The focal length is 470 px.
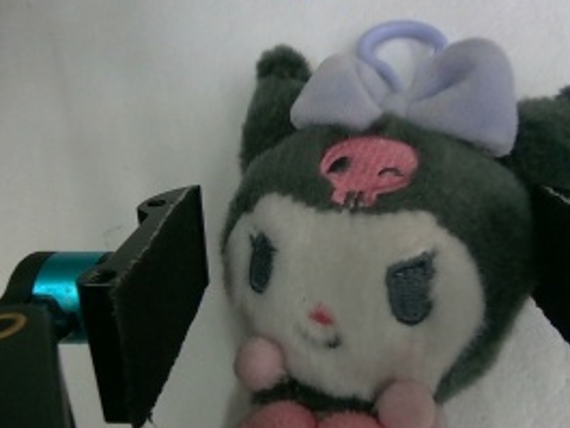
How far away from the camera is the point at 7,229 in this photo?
153mm

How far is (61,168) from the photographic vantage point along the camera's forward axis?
0.509ft

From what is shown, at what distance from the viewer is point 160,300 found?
0.08 m

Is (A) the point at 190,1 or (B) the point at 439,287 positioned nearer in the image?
(B) the point at 439,287

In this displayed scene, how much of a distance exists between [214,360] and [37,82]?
0.373 feet

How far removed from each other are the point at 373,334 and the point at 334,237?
17mm

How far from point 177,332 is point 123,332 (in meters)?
0.02

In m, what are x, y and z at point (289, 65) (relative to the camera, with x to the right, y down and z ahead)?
(0.001, -0.043, 0.133)

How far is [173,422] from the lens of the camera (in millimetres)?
128

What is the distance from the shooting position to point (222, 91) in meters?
0.15

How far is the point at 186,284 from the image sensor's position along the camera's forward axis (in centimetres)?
9.4

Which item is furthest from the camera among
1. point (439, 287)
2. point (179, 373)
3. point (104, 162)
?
point (104, 162)

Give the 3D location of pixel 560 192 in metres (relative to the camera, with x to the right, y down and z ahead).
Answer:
(0.052, -0.004, 0.085)

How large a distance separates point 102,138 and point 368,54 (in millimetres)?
90

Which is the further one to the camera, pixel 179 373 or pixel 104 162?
pixel 104 162

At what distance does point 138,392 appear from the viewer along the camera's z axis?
0.07m

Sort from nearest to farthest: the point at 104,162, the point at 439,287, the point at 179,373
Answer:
the point at 439,287 → the point at 179,373 → the point at 104,162

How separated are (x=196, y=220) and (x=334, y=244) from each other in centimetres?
3.6

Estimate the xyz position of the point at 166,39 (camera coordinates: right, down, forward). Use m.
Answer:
(-0.040, -0.060, 0.161)

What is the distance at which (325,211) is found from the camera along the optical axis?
8.2 cm

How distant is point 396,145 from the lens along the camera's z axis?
87 millimetres

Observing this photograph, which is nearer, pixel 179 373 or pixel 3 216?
pixel 179 373
